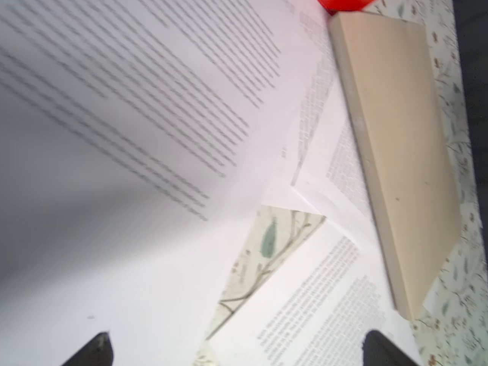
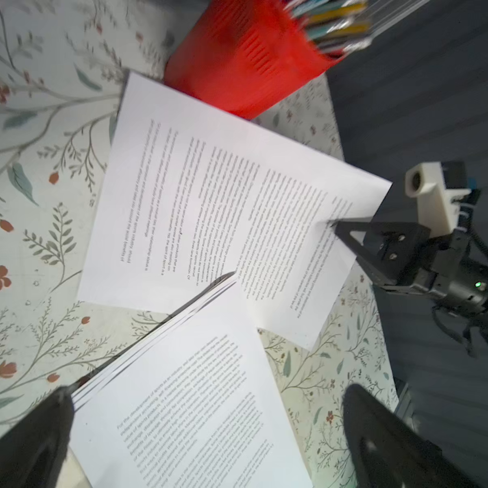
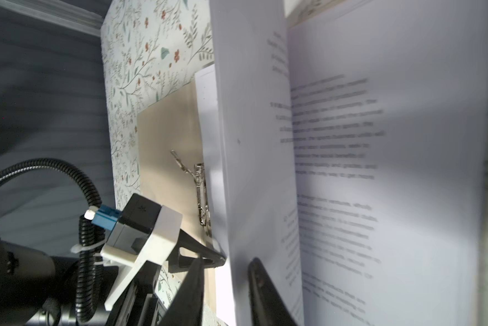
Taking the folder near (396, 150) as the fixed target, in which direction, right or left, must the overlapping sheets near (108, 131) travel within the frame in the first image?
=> right
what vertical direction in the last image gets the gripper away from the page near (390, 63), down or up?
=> down
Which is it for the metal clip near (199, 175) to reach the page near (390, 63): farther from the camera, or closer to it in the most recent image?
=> closer
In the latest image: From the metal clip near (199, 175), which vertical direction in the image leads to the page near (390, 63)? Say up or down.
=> up
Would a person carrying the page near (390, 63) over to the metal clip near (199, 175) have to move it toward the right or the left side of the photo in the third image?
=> left
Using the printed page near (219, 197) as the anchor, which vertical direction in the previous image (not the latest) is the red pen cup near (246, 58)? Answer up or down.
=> up
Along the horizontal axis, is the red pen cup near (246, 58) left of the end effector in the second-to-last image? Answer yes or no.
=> no
